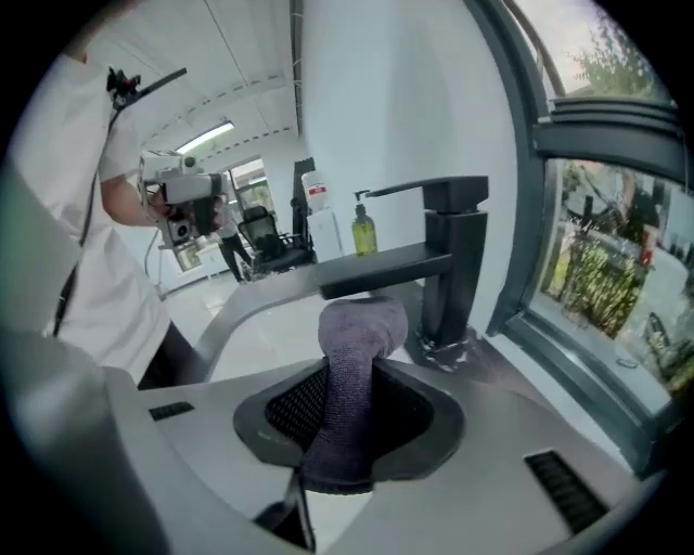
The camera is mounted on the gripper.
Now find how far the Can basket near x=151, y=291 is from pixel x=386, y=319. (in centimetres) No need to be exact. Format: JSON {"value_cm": null}
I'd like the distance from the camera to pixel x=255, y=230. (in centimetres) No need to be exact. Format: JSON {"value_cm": 189}
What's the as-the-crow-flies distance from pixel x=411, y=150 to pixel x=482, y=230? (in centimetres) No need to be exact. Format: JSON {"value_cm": 39}
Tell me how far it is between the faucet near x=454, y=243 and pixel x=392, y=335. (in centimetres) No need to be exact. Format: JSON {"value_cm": 9}
